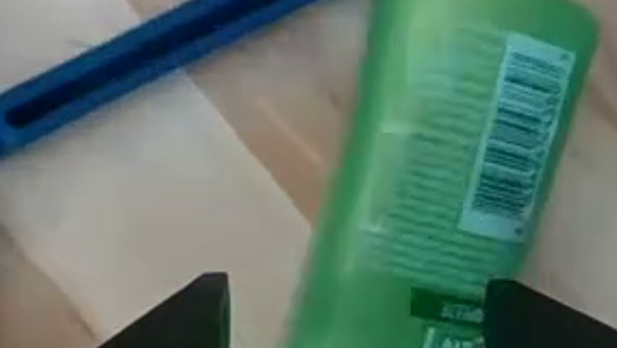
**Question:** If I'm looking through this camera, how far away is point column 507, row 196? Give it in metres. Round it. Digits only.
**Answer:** 0.11

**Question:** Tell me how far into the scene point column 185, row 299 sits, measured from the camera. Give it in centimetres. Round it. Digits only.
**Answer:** 10

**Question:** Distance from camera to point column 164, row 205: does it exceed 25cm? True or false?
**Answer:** False

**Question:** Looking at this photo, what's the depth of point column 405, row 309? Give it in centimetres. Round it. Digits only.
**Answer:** 11

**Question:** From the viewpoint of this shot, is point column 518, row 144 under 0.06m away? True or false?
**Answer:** False

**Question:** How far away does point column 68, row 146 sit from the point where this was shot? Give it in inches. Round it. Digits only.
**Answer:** 5

